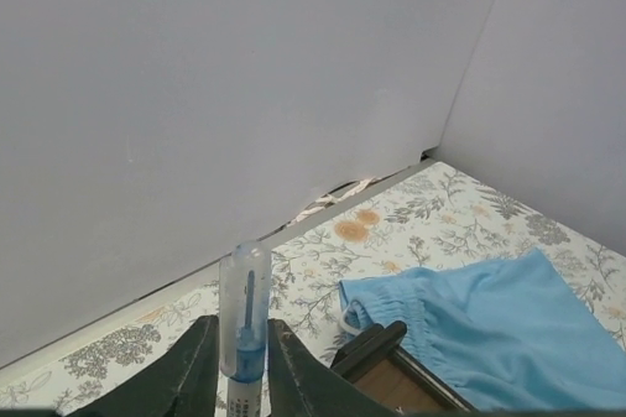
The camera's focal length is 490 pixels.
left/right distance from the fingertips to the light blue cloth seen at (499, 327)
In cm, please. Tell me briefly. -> Roughly 23.2 cm right.
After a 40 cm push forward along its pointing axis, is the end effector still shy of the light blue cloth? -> no
